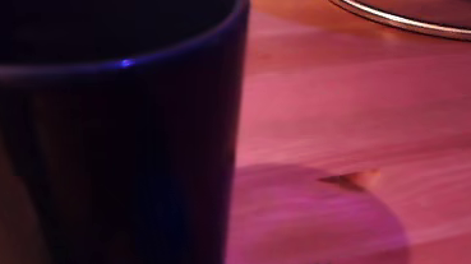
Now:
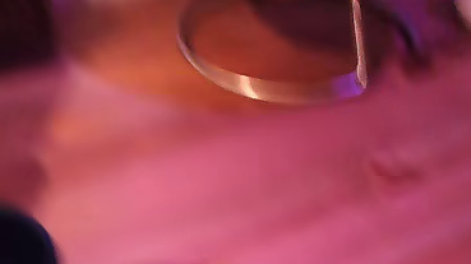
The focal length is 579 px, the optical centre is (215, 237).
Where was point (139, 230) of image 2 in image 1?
[275, 130]
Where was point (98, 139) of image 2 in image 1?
hidden
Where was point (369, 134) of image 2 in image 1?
out of view
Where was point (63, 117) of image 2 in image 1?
hidden
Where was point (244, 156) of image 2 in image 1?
[396, 79]
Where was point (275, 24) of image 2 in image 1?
out of view
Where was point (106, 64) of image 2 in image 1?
out of view
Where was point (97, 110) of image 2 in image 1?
hidden
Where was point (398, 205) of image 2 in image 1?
out of view
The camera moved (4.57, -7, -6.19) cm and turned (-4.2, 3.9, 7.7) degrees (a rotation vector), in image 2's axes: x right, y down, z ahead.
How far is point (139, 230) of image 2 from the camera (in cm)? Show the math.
Same point in image 1: (275, 130)
Lens distortion: small
Without the rotation = (275, 130) rotated by (4.2, -3.9, -7.7) degrees = (218, 81)
Disparity in y = 81 - 230 = -149 px
Pixels from centre = 81 - 237 = -156 px
Depth = (focal length * move down - pixels from centre * move ahead) / disparity = (579 * (-7) - (-156) * (-6.19)) / (-149) = (-4053 - 965.64) / (-149) = -5018.64 / (-149) = 33.7 cm
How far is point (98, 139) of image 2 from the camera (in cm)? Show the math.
Same point in image 1: hidden, so can't triangulate
Depth ≈ 39.8 cm
